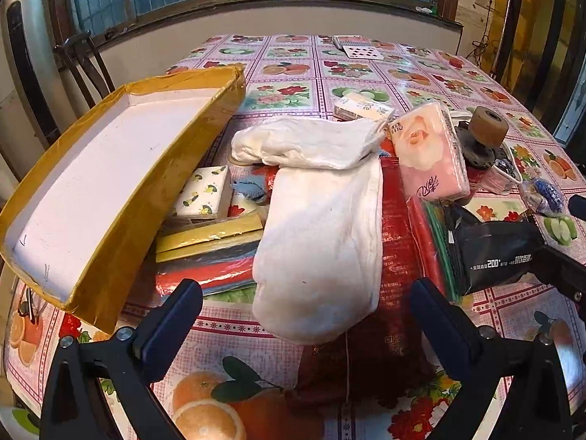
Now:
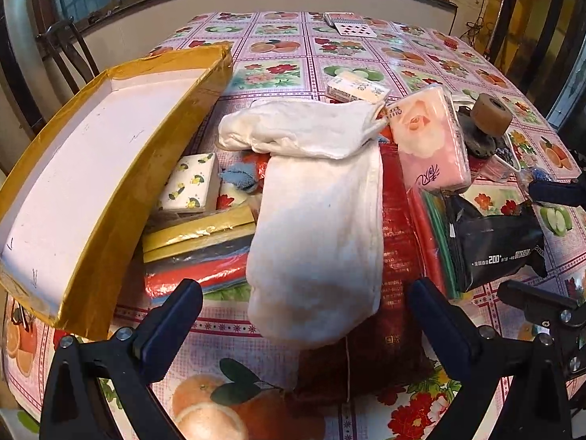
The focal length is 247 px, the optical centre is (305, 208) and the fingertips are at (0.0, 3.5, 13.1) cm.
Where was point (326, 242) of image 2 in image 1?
[327, 243]
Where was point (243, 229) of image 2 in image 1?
[252, 235]
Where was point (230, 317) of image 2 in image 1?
[236, 317]
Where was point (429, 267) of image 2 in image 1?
[428, 270]
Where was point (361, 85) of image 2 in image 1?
[367, 105]
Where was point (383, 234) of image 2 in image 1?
[382, 239]
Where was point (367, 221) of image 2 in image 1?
[367, 225]
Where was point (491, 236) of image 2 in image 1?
[489, 241]
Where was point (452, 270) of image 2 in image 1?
[452, 274]
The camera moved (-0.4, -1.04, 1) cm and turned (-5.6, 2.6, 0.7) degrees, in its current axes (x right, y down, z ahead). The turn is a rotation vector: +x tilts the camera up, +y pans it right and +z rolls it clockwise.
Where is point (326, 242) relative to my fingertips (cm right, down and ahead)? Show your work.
Same point in image 1: (327, 243)
Lens distortion: small
With the camera's turn undone = (327, 243) rotated by (5.6, -2.6, -0.7) degrees = (316, 218)
Parallax in y = 218 - 242 = -24 px
Pixels from centre = 218 - 208 = 10 px
Depth = (focal length × move down - pixels from centre × move ahead) / parallax = (247 × (-1.04) - 10 × 1) / (-24) = (-256.88 - 10) / (-24) = -266.88 / (-24) = 11.1 cm
Right of the camera = (x - centre x) × depth / focal length = (326 - 305) × 11.1 / 247 = 0.9 cm
Down from the camera = (y - centre y) × depth / focal length = (242 - 208) × 11.1 / 247 = 1.5 cm
From the fingertips = (right, down, depth) - fingertips = (0.9, 1.5, 11.1) - (0.0, 3.5, 13.1) = (0.9, -2.0, -2.0) cm
Would the fingertips close on that exact spot? no
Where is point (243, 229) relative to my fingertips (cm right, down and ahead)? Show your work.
Same point in image 1: (252, 235)
Lens distortion: small
With the camera's turn undone = (252, 235) rotated by (5.6, -2.6, -0.7) degrees = (241, 212)
Parallax in y = 212 - 229 = -17 px
Pixels from centre = 212 - 208 = 4 px
Depth = (focal length × move down - pixels from centre × move ahead) / parallax = (247 × (-1.04) - 4 × 1) / (-17) = (-256.88 - 4) / (-17) = -260.88 / (-17) = 15.3 cm
Right of the camera = (x - centre x) × depth / focal length = (243 - 305) × 15.3 / 247 = -3.8 cm
Down from the camera = (y - centre y) × depth / focal length = (229 - 208) × 15.3 / 247 = 1.3 cm
From the fingertips = (right, down, depth) - fingertips = (-3.8, 1.3, 15.3) - (0.0, 3.5, 13.1) = (-3.8, -2.2, 2.2) cm
Would the fingertips close on that exact spot? no
